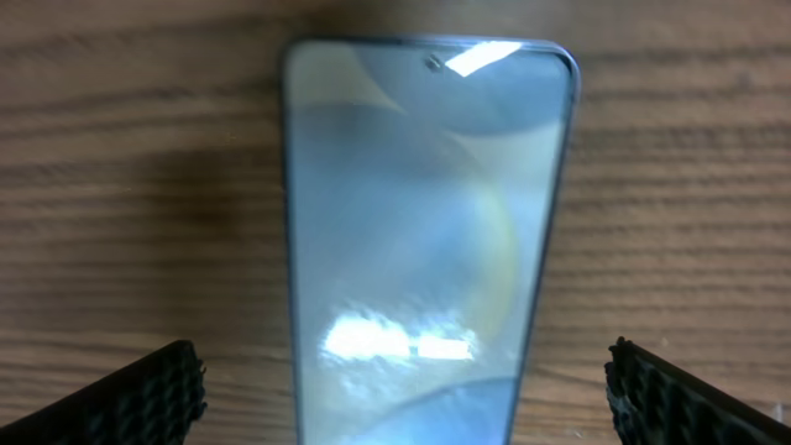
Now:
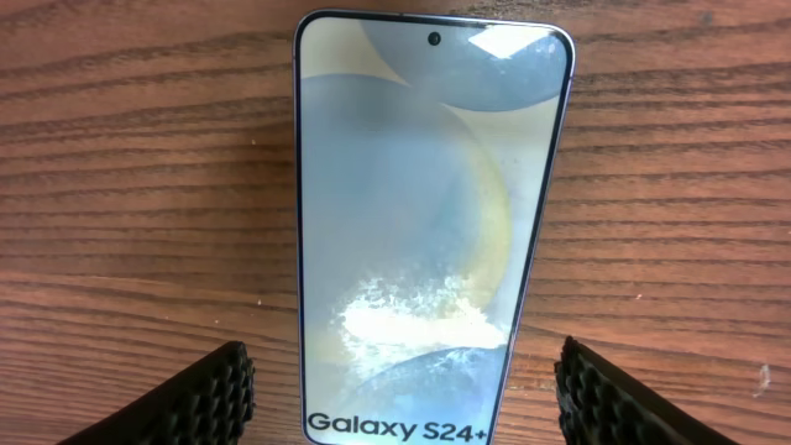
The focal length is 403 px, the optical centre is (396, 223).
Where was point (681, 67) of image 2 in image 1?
[717, 124]
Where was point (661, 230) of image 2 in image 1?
[689, 279]
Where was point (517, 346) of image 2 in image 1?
[543, 393]
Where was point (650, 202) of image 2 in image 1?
[680, 252]
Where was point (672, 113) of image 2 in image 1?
[707, 167]
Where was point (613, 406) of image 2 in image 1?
on the gripper
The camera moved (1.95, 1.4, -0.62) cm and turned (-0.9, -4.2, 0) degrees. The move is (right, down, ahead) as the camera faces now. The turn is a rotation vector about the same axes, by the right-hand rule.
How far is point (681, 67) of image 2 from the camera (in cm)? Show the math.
Match in image 1: (717, 124)
Lens distortion: small
With the camera's turn undone = (717, 124) rotated by (0.9, 4.2, 0) degrees = (770, 111)
Shift in x = 770 - 681 = 89 px
Pixels from centre = 770 - 396 = 374 px
Depth = (focal length * move right - pixels from centre * move ahead) / shift = (403 * 1.95 - 374 * (-0.62)) / 89 = (785.85 - (-231.88)) / 89 = 1017.73 / 89 = 11.4 cm
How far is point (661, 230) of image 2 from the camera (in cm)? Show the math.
Match in image 1: (689, 279)
Lens distortion: small
With the camera's turn undone = (689, 279) rotated by (0.9, 4.2, 0) degrees = (736, 276)
Shift in x = 736 - 661 = 75 px
Pixels from centre = 736 - 396 = 340 px
Depth = (focal length * move right - pixels from centre * move ahead) / shift = (403 * 1.95 - 340 * (-0.62)) / 75 = (785.85 - (-210.8)) / 75 = 996.65 / 75 = 13.3 cm
